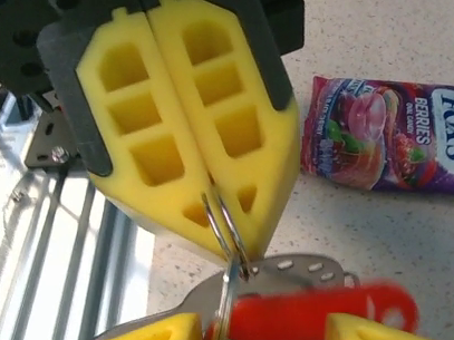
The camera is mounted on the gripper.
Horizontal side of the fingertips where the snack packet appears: right
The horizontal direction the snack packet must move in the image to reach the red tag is left.
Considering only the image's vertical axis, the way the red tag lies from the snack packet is down.
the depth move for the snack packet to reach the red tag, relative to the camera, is closer
